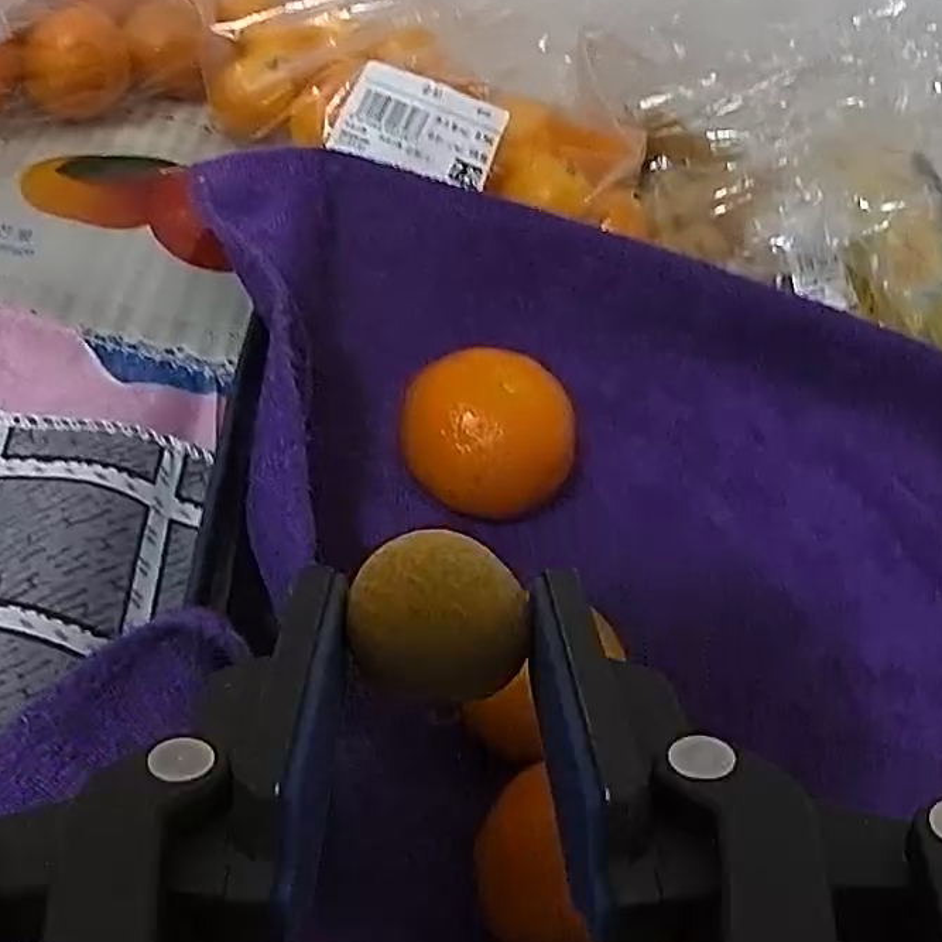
Should the purple towel located at [805, 439] be moved right or left so that it lands in the horizontal middle of the photo? Left
Would a 10 mm gap between the fingers be too small for the greenish-brown fruit located at [438, 612]? True or false? True
Thinking about the greenish-brown fruit located at [438, 612], would the purple towel located at [805, 439] need to go farther away from the camera or closer to the camera to end up in the same spot? Closer
